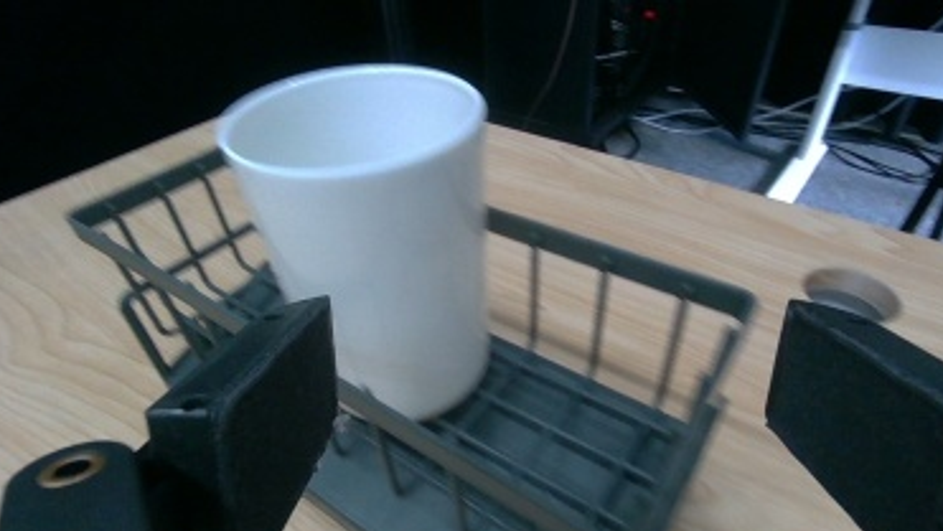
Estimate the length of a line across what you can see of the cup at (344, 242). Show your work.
True size: about 6.0 cm
Edges: (269, 243), (482, 241)
Apparent size = sqrt((482 - 269)^2 + (243 - 241)^2) = 213 px
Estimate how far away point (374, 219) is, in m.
0.14
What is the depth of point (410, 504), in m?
0.20
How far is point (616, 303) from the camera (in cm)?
31.5
